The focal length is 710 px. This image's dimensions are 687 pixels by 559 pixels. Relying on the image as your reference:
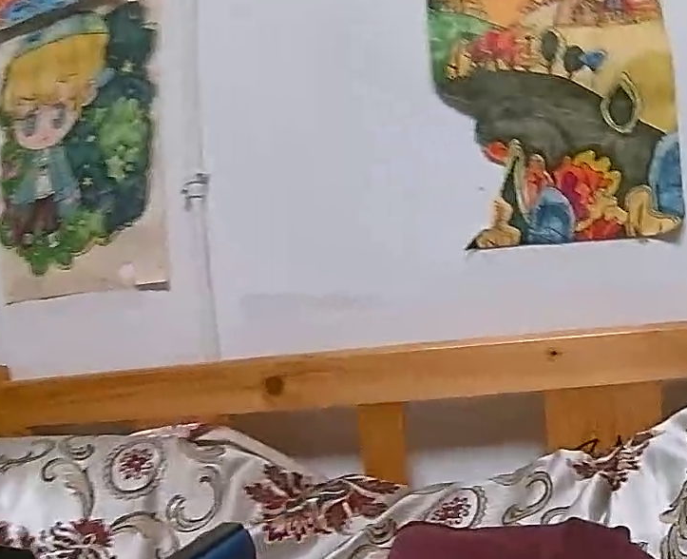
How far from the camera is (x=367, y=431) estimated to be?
2.320ft

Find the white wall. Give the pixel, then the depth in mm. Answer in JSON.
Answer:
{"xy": [303, 157], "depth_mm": 778}

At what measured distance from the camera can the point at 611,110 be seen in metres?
0.700

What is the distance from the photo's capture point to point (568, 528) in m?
0.452

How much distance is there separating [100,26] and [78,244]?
27.5 cm

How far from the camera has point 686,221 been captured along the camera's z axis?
0.689 meters

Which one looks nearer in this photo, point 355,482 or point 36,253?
point 355,482

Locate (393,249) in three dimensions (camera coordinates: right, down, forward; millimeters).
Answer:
(54, -32, 761)

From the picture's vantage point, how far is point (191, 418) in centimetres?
74.7

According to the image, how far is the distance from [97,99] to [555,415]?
654 millimetres

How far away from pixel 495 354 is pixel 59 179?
578 mm

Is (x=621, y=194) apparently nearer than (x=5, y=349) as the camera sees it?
Yes

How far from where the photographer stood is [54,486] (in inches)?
24.72

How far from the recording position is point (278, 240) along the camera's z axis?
78.9cm

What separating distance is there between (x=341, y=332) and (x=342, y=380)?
0.266 feet

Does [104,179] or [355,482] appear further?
[104,179]

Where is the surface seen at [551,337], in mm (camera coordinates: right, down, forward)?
(200, 55, 661)

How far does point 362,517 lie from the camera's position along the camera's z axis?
0.636m
